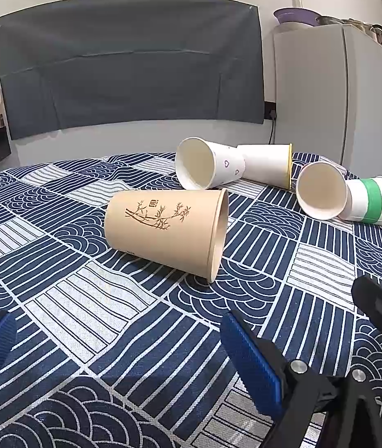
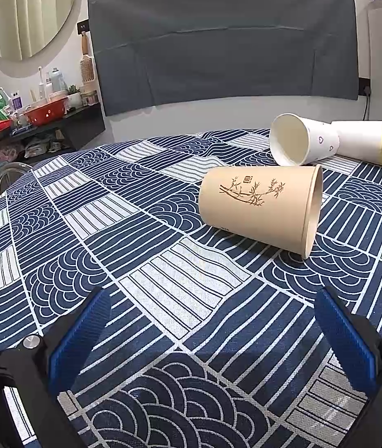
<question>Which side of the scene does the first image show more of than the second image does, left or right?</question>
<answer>right</answer>
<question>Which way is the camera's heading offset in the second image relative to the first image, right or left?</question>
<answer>left</answer>
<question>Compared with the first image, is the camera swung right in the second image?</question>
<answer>no</answer>
